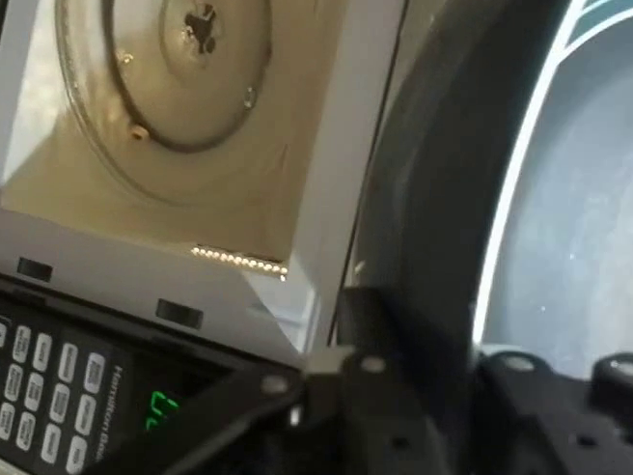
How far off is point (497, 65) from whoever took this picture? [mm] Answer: 134 mm.
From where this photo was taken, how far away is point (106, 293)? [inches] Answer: 13.7 in.
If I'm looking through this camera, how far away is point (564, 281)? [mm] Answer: 214 mm.
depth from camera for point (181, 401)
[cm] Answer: 27.5 cm.
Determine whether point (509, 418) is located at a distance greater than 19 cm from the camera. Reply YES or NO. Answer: NO.
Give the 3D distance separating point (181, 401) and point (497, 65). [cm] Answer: 19.1 cm.
